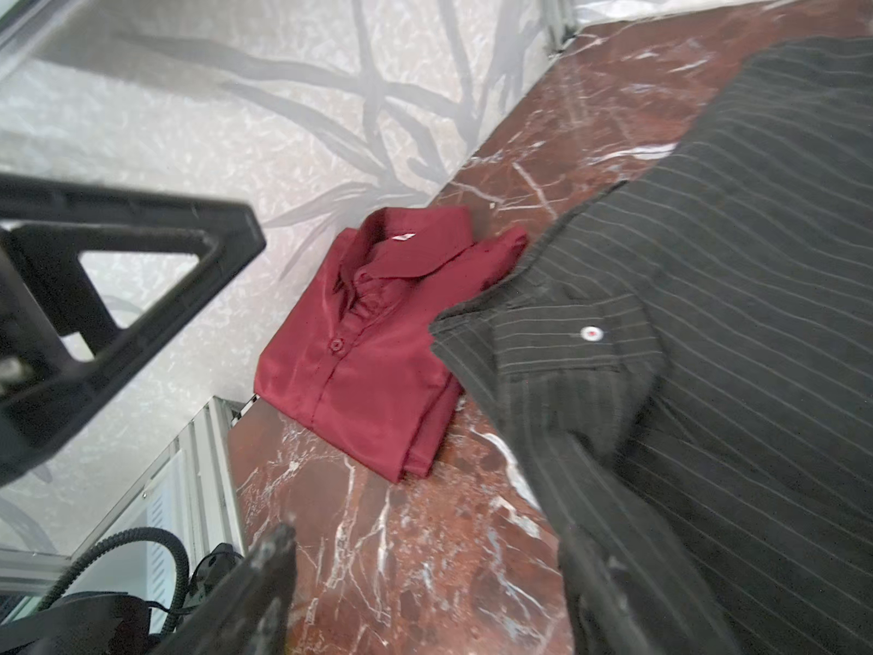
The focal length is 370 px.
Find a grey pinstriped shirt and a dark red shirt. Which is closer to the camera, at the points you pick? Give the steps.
Grey pinstriped shirt: at (736, 444), depth ≈ 20.3 cm
Dark red shirt: at (351, 371), depth ≈ 35.8 cm
Depths: 20.3 < 35.8
Closer: grey pinstriped shirt
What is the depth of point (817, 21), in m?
0.317
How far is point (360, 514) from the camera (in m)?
0.307
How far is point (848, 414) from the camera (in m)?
0.184
